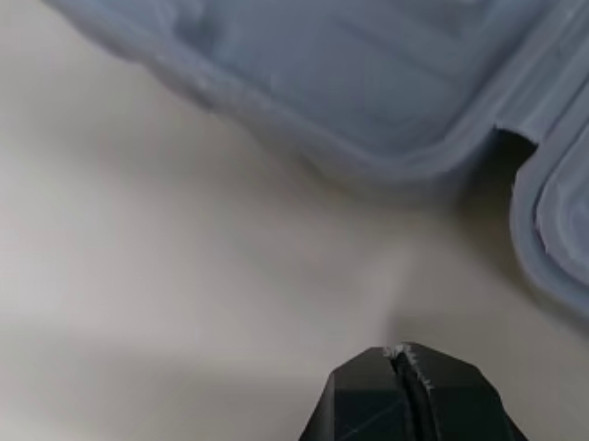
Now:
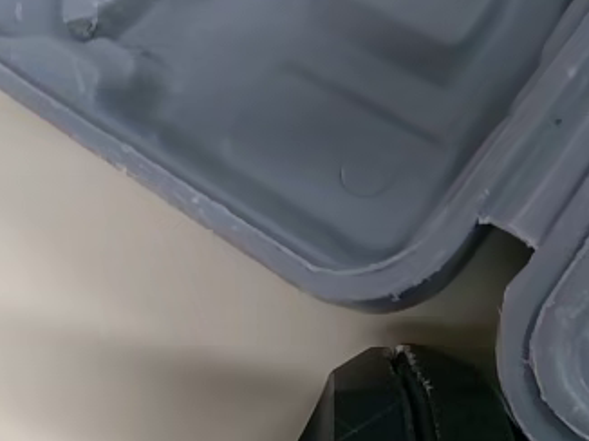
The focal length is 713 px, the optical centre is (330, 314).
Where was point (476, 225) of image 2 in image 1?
[493, 128]
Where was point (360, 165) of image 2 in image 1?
[390, 98]
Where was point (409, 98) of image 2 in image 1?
[431, 47]
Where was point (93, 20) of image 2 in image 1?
out of view
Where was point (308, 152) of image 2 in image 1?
[346, 87]
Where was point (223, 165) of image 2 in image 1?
[273, 95]
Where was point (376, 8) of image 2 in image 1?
out of view
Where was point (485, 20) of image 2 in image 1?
out of view
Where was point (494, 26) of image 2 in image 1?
out of view
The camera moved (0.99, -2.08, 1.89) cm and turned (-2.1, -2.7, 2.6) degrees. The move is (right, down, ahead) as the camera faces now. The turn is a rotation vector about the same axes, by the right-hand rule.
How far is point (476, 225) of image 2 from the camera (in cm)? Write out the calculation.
Same point in image 1: (493, 128)
Lens distortion: small
With the camera's turn undone = (493, 128) rotated by (2.1, 2.7, -2.6) degrees = (521, 89)
Disparity in y = 89 - 225 = -136 px
Pixels from centre = 89 - 314 = -225 px
Depth = (focal length * move down - pixels from centre * move ahead) / disparity = (713 * (-2.08) - (-225) * 1.89) / (-136) = (-1483.04 - (-425.25)) / (-136) = -1057.79 / (-136) = 7.8 cm
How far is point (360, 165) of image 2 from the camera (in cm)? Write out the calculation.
Same point in image 1: (390, 98)
Lens distortion: small
With the camera's turn undone = (390, 98) rotated by (2.1, 2.7, -2.6) degrees = (414, 65)
Disparity in y = 65 - 165 = -100 px
Pixels from centre = 65 - 314 = -249 px
Depth = (focal length * move down - pixels from centre * move ahead) / disparity = (713 * (-2.08) - (-249) * 1.89) / (-100) = (-1483.04 - (-470.61)) / (-100) = -1012.43 / (-100) = 10.1 cm
